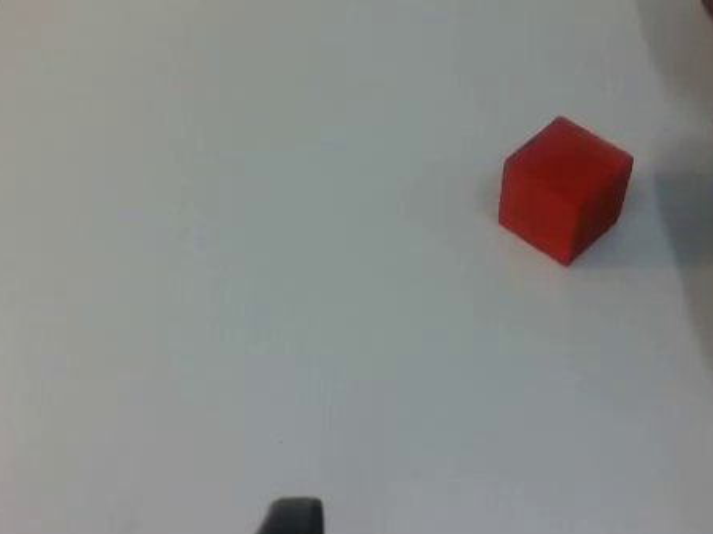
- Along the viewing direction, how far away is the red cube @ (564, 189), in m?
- About 0.507 metres
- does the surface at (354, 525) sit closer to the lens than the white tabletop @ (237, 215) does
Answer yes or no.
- Yes
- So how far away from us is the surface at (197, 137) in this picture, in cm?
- About 61.8 centimetres
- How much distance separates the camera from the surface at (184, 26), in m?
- About 0.692 metres
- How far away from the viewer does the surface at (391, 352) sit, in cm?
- About 50.6 centimetres
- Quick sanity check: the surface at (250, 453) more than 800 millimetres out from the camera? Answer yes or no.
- No
